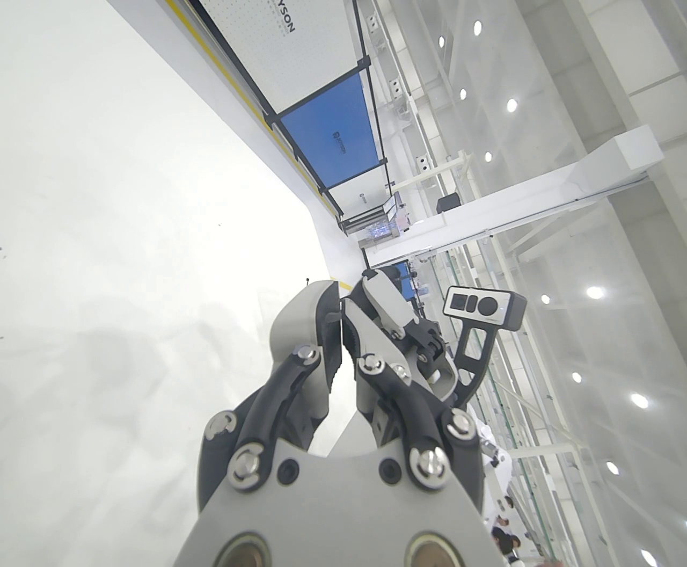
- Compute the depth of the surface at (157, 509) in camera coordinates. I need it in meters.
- roughly 0.169 meters
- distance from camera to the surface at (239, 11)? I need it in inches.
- roughly 47.9 inches
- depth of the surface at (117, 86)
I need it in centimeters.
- roughly 22.1 centimeters
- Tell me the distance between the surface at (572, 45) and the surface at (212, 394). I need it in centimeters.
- roughly 450.3 centimeters
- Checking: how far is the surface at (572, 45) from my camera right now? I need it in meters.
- roughly 2.593 meters
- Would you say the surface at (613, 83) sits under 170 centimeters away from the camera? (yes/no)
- no
